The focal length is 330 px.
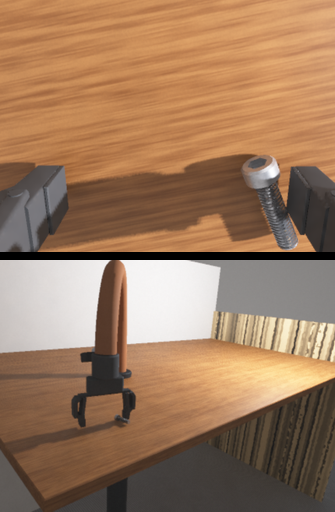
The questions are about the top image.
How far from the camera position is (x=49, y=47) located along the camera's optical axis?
0.136 meters

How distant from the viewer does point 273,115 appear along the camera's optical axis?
141 millimetres

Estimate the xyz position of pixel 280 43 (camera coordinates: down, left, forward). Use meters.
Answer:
(-0.034, -0.047, 0.132)

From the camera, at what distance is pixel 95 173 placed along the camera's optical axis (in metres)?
0.153

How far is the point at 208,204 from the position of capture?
156mm

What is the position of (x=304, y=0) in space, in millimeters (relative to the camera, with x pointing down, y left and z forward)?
(-50, -55, 126)

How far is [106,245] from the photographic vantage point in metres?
0.164

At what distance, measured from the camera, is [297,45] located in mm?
132

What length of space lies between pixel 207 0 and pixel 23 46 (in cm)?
7.7

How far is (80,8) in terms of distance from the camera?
13.1 cm

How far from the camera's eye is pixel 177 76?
0.451ft

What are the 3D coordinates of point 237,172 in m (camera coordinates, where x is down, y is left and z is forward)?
(0.021, -0.032, 0.150)

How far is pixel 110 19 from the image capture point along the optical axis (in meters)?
0.131
